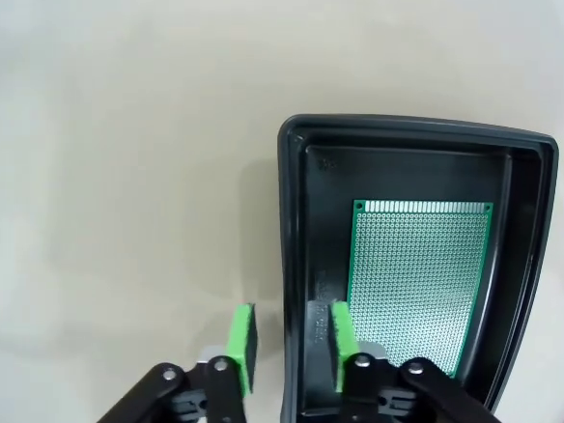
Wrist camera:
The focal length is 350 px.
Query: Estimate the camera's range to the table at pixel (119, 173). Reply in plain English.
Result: It's about 16.5cm away.
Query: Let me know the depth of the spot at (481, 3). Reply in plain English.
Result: Around 14.1cm.
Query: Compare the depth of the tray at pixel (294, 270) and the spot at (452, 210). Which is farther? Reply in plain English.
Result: The spot at (452, 210).
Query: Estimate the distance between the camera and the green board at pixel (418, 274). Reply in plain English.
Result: Somewhere near 17.7cm.
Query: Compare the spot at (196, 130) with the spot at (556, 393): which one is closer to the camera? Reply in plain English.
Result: The nearer one is the spot at (196, 130).
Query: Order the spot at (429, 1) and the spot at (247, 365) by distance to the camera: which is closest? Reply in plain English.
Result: The nearer one is the spot at (247, 365).
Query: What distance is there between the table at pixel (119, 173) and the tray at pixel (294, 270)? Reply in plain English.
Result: Just about 10.2cm.
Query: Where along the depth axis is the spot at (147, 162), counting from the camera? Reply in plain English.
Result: Estimated at 16.4cm.
